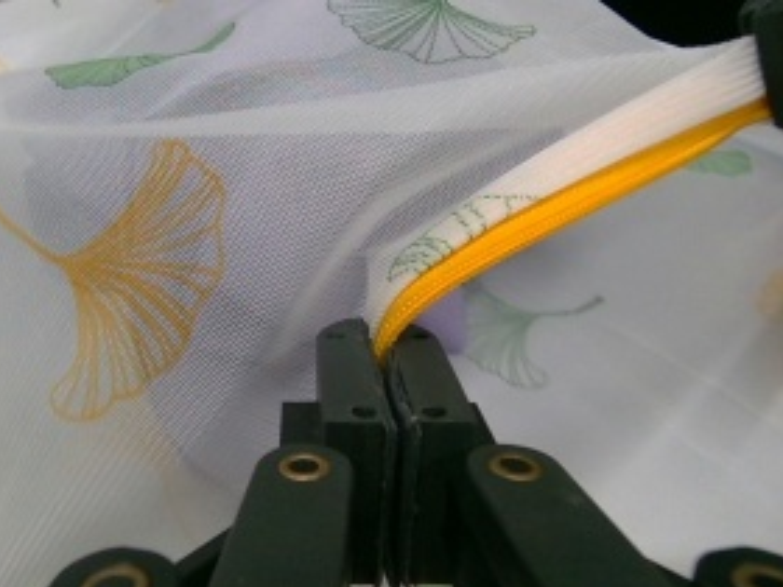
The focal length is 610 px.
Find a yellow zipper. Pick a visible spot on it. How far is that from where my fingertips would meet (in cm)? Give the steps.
Where the fingertips would meet: at (362, 370), depth ≈ 11.2 cm
Yellow zipper: at (627, 174), depth ≈ 9.1 cm
Forward = object depth - fingertip depth = 9.1 - 11.2 = -2.1 cm
Right of the fingertips ≈ 3.8 cm
Down from the fingertips ≈ -3.1 cm
Total distance = sqrt(forward^2 + right^2 + down^2) = sqrt((-2.1)^2 + 3.8^2 + (-3.1)^2) = 5.3 cm
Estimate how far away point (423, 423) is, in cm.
7.6
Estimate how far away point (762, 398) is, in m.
0.184
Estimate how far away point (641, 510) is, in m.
0.160
